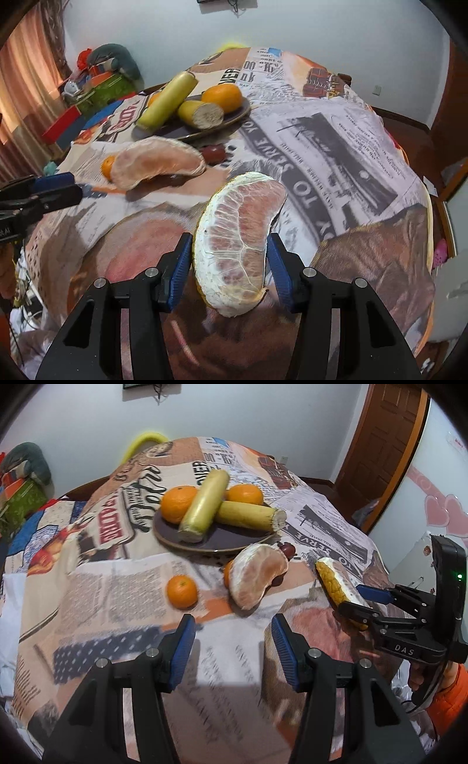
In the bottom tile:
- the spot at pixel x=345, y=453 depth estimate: 151.9 centimetres
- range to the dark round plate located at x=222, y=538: 24.7 centimetres
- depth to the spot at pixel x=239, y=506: 23.4 centimetres
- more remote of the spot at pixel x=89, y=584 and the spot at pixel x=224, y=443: The spot at pixel x=224, y=443
